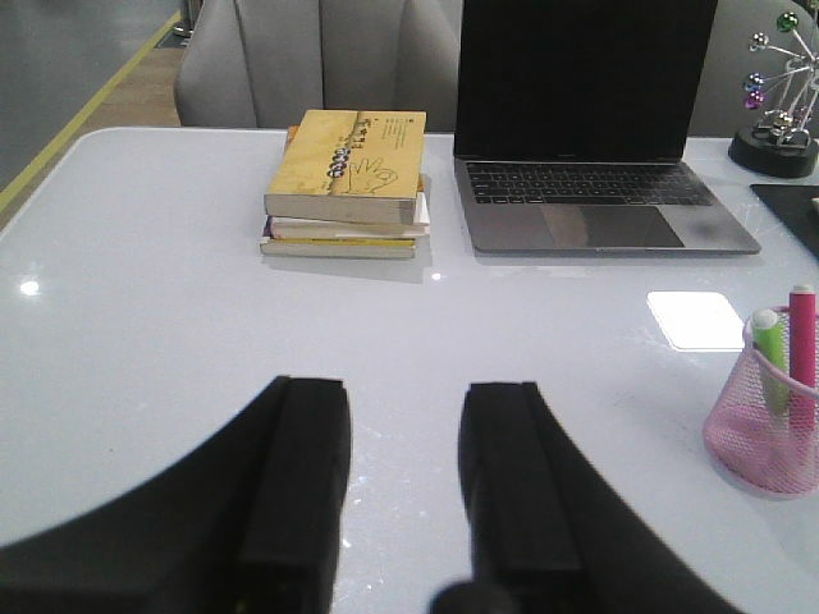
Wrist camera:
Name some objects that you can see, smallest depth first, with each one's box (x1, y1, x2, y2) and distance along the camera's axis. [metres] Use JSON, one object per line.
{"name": "green marker", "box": [751, 308, 788, 416], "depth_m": 0.386}
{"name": "pink mesh pen holder", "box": [704, 307, 819, 496], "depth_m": 0.411}
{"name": "yellow book", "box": [260, 234, 415, 258], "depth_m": 0.616}
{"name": "yellow book", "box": [265, 110, 426, 224], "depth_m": 0.641}
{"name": "silver laptop", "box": [454, 0, 760, 253], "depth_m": 0.784}
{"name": "decorative ball ornament", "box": [728, 0, 819, 178], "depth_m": 0.818}
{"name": "gray chair", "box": [175, 0, 810, 136], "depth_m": 1.036}

